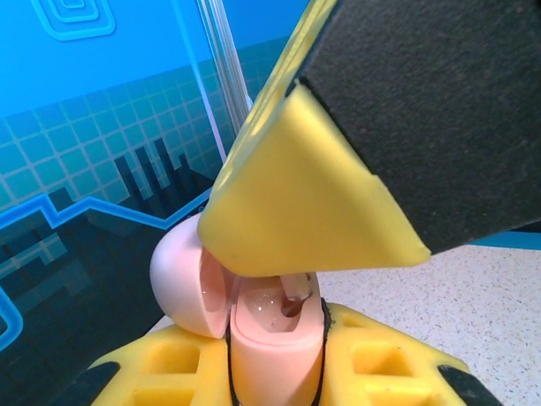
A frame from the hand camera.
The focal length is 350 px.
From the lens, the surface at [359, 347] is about 2.8 inches away.
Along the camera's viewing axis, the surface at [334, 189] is 2.0 inches out.
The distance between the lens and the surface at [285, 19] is 25.4 inches.
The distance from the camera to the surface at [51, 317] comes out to 19.0 inches.
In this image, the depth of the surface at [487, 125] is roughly 1.8 inches.
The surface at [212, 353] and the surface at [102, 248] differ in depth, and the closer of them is the surface at [212, 353].
